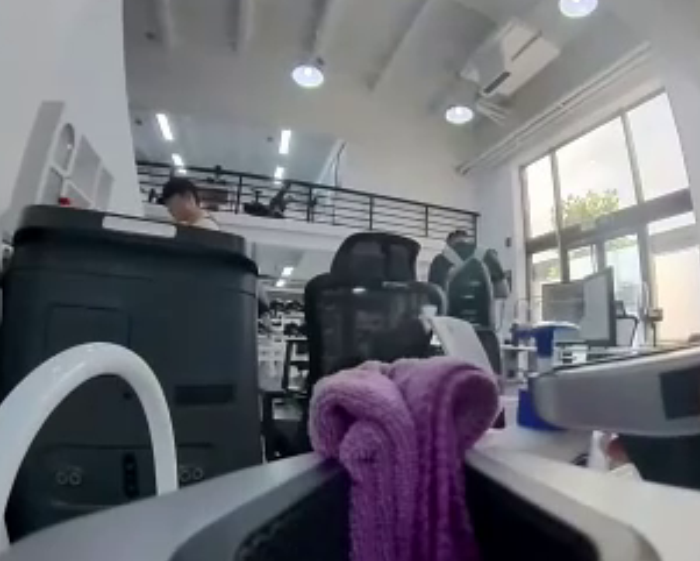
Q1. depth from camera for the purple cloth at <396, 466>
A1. 8.0 centimeters

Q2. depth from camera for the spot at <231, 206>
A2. 587.6 centimeters

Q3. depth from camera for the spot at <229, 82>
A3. 547.8 centimeters

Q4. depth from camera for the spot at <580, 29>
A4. 380.5 centimeters

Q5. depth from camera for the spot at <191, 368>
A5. 66.8 centimeters

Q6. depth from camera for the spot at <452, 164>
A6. 683.5 centimeters

